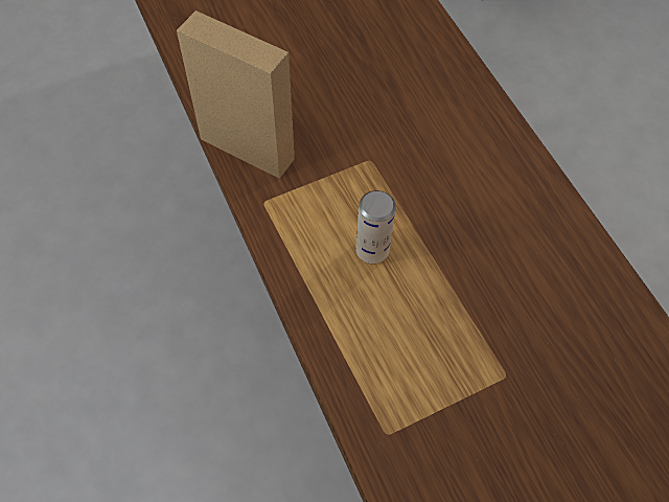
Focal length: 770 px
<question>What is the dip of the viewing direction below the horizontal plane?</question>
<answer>60 degrees</answer>
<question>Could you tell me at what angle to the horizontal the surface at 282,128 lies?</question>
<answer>90 degrees</answer>
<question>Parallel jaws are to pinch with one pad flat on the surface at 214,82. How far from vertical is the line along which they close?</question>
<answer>90 degrees</answer>
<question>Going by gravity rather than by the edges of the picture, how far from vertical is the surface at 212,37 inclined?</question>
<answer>90 degrees</answer>
